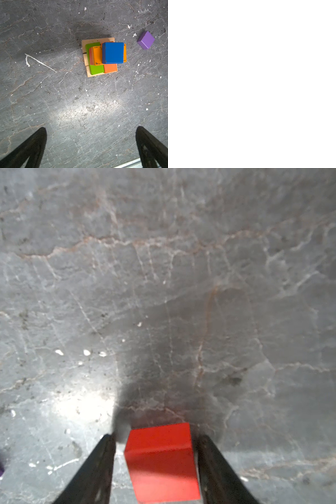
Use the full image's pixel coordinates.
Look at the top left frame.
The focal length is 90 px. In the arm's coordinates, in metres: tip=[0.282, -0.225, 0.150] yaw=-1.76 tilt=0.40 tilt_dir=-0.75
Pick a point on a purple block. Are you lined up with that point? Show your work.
Purple block: pixel (146, 40)
Spot straight below the gripper: (78, 94)
Gap right in the image ≈ 0.167 m
Gap up in the image ≈ 0.122 m
Image right, in the arm's axes = (cos(yaw), sin(yaw)) = (cos(-1.76), sin(-1.76)) = (-0.188, -0.982)
Image up, in the arm's axes = (-sin(yaw), cos(yaw)) = (0.982, -0.188)
Move = gap right * image right + gap up * image up = 0.167 * (-0.188, -0.982) + 0.122 * (0.982, -0.188) = (0.088, -0.187) m
Target = tip + move = (0.282, -0.225) + (0.088, -0.187) = (0.370, -0.412) m
Length of the move = sqrt(0.088^2 + (-0.187)^2) = 0.207 m
Lined up (within 0.02 m)? 0.207 >= 0.02, so no
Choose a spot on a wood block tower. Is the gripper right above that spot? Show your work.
Wood block tower: pixel (102, 57)
Spot straight below the gripper: (78, 94)
Gap right in the image ≈ 0.033 m
Gap up in the image ≈ 0.077 m
Image right, in the arm's axes = (cos(yaw), sin(yaw)) = (cos(-1.76), sin(-1.76)) = (-0.188, -0.982)
Image up, in the arm's axes = (-sin(yaw), cos(yaw)) = (0.982, -0.188)
Move = gap right * image right + gap up * image up = 0.033 * (-0.188, -0.982) + 0.077 * (0.982, -0.188) = (0.069, -0.047) m
Target = tip + move = (0.282, -0.225) + (0.069, -0.047) = (0.351, -0.272) m
Length of the move = sqrt(0.069^2 + (-0.047)^2) = 0.083 m
Lined up (within 0.02 m)? 0.083 >= 0.02, so no
